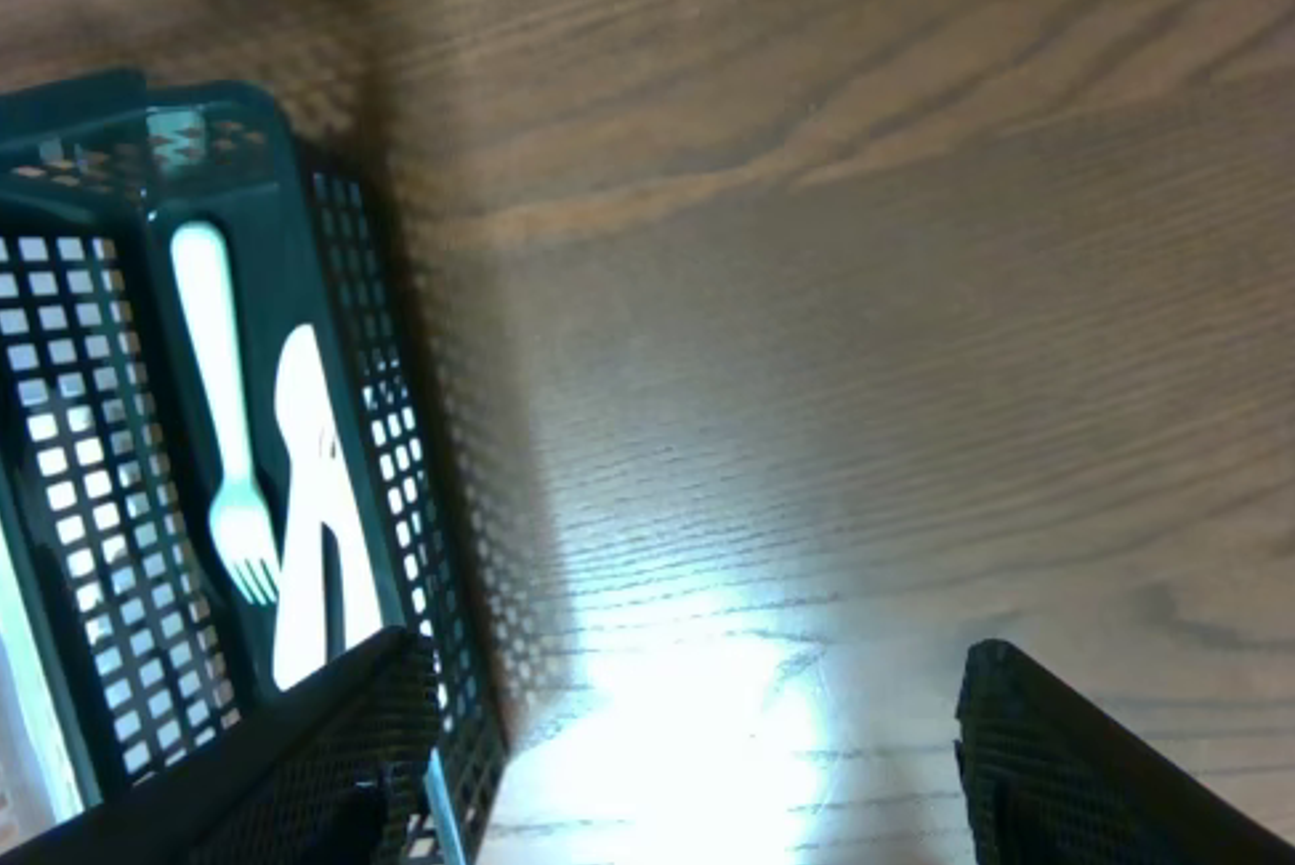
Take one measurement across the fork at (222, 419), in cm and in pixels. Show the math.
Physical span ≈ 15.6 cm
Edge pixels: (190, 222), (253, 602)
Span in pixels = √((253 − 190)² + (602 − 222)²) = 385 px
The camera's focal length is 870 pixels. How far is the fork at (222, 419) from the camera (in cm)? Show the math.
Depth = focal length × physical span ÷ span in pixels = 870 × 15.6 ÷ 385 = 35.3 cm
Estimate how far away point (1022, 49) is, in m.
0.311
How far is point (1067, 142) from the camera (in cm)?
31.4
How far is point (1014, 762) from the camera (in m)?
0.079
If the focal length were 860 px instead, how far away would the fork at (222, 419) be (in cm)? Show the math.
Depth = focal length × physical span ÷ span in pixels = 860 × 15.6 ÷ 385 = 34.8 cm
